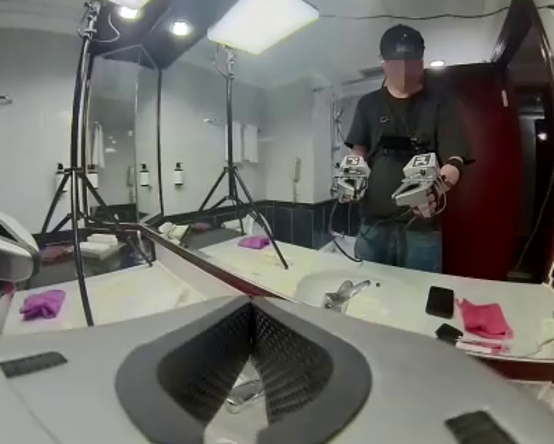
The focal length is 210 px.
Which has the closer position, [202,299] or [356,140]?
[202,299]

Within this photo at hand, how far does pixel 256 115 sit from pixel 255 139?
0.27 m

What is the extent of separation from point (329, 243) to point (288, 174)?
92.4 centimetres

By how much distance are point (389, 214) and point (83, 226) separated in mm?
1590

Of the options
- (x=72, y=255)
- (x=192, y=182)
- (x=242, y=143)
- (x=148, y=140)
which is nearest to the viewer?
(x=72, y=255)

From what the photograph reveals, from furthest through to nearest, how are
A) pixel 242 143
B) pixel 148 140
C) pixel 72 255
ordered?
pixel 242 143 → pixel 148 140 → pixel 72 255

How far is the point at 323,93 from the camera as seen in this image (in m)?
1.79

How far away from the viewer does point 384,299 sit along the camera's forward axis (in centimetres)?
63.8

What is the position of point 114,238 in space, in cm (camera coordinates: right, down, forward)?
(-84.4, 11.4, 92.4)

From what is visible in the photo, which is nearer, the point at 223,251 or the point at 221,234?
the point at 223,251

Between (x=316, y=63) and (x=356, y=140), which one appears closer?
(x=356, y=140)

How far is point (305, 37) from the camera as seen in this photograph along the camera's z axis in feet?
3.87

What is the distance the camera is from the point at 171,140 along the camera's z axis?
131.6cm

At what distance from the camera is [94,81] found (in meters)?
0.82

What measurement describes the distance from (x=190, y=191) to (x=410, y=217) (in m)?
1.42

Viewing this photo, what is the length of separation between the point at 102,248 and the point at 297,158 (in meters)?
1.68

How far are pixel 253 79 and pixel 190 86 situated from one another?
75.8cm

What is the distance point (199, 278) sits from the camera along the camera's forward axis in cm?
64.2

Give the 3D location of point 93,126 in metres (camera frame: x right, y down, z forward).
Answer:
(-1.133, -0.554, 0.929)

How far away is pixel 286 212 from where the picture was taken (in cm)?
211.8

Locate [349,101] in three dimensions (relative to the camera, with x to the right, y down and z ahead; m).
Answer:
(0.814, -1.283, 2.019)

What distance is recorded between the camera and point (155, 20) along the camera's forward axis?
24.20 inches

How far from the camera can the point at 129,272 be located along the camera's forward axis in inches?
29.40
